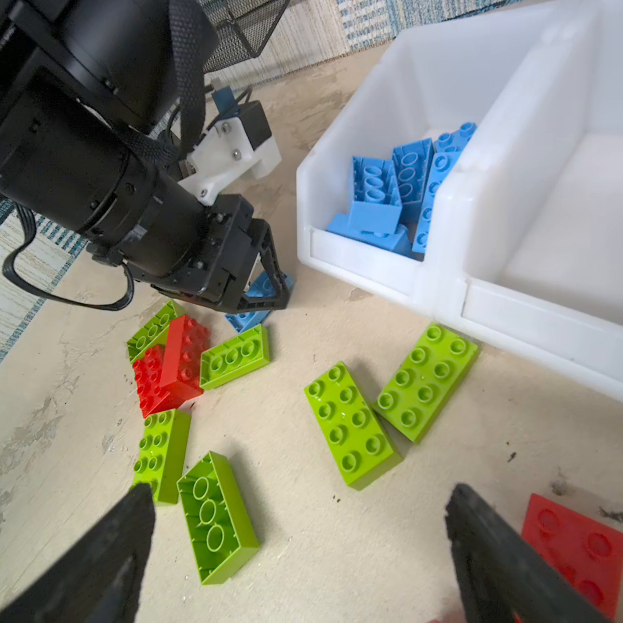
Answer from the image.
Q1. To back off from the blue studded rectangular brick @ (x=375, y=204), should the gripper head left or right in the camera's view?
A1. Left

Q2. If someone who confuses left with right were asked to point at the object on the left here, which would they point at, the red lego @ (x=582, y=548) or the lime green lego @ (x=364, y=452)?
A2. The red lego

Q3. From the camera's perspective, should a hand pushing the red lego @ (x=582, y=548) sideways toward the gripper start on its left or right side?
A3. Right

